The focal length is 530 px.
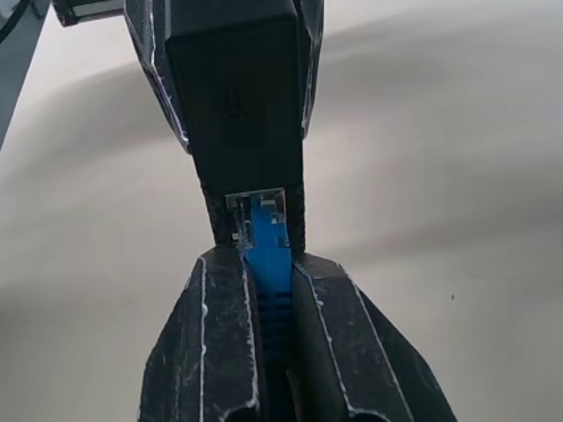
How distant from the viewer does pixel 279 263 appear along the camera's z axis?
8.9cm

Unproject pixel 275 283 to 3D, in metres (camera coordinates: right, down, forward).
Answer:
(-0.001, 0.012, 0.086)

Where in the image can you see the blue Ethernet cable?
[264,243]

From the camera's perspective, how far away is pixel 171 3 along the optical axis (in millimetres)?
86

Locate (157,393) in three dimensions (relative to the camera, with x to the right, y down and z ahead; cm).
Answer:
(-1.5, 2.2, 6.2)

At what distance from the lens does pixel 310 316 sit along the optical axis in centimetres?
7.4

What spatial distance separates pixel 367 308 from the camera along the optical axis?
0.244ft

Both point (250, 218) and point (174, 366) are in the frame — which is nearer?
point (174, 366)

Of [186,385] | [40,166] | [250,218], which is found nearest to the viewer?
[186,385]

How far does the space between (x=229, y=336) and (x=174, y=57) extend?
0.04 m

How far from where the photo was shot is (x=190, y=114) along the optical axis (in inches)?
3.63

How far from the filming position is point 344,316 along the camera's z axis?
0.07m

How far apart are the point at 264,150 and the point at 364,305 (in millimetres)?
37

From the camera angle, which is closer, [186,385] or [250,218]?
[186,385]

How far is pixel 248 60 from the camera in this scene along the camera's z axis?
0.09m

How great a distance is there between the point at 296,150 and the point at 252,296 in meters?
0.04

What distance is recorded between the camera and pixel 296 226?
0.360 ft

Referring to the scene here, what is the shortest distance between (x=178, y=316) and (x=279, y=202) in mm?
38
